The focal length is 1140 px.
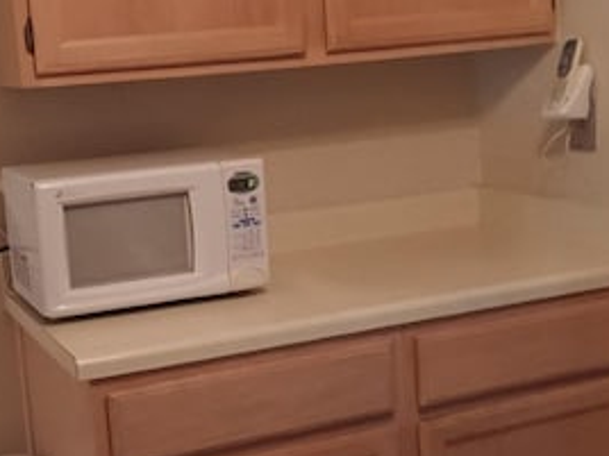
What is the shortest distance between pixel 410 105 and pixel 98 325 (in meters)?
1.08

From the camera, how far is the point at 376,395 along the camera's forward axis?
6.91 feet

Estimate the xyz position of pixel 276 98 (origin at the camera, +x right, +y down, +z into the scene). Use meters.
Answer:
(-0.07, -0.30, 2.63)

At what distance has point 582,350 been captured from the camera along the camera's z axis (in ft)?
7.57

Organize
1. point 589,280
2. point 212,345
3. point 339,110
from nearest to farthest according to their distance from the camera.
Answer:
point 212,345 → point 589,280 → point 339,110

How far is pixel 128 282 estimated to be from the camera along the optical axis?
2097mm

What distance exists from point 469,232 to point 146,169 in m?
0.97

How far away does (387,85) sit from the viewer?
275 cm

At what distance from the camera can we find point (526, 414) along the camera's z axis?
2.28 metres

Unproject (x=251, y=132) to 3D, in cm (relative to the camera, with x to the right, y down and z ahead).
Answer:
(-12, -22, 261)

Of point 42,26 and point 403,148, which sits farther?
point 403,148

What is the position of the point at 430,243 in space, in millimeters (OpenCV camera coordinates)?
(290, 38, 2651)

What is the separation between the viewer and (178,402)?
1.92 m

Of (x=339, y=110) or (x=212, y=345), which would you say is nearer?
(x=212, y=345)

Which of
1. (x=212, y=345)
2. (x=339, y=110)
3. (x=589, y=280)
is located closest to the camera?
(x=212, y=345)

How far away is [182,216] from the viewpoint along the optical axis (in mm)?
2135

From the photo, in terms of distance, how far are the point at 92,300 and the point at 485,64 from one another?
1228 millimetres

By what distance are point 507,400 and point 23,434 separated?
1.04 m

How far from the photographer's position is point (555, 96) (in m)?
2.50

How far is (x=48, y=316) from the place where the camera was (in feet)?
6.78

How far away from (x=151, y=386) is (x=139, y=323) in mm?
178

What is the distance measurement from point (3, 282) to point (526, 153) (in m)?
1.23
